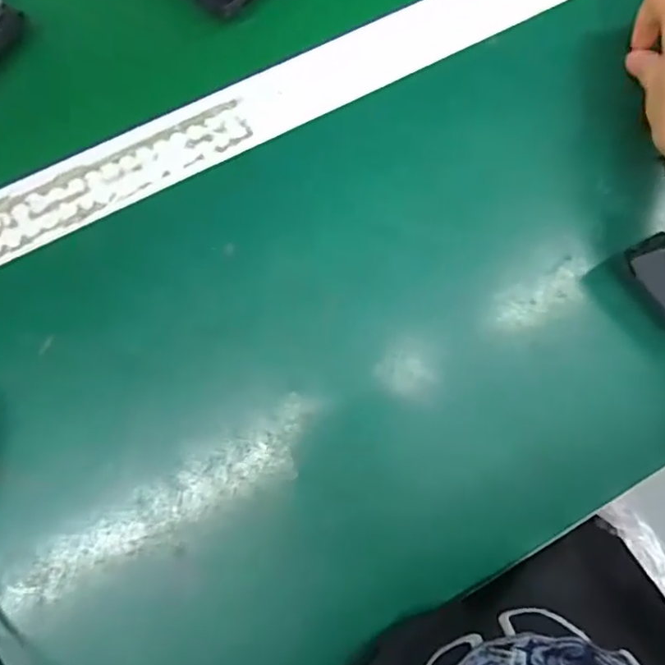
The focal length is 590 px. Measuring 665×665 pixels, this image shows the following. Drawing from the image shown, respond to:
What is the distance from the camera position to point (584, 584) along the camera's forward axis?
0.34m

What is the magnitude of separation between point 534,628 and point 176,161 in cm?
32.2

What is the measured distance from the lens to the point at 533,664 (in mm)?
239

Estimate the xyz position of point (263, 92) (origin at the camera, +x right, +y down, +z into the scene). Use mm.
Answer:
(-41, -152, 378)

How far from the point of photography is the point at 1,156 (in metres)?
0.39

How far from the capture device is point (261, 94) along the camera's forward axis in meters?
0.38

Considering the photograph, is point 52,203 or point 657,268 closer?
point 657,268

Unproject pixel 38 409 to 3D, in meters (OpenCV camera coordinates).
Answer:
(-0.162, 0.042, 0.357)

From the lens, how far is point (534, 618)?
10.71 inches

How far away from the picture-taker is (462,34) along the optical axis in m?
0.38

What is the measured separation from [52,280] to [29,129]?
10.7 cm

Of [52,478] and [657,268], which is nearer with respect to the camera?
[657,268]

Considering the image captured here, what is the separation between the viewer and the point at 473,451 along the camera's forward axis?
0.38 meters

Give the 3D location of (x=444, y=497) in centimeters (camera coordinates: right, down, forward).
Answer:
(7.5, 10.6, 38.0)

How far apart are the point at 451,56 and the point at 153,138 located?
19.6cm

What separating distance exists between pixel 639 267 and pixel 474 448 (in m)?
0.15

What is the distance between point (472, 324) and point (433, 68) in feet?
0.56

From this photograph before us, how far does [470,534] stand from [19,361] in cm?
28.1

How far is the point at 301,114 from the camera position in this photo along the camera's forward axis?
375 mm

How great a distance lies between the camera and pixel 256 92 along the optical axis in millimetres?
377

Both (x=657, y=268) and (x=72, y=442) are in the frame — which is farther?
(x=72, y=442)
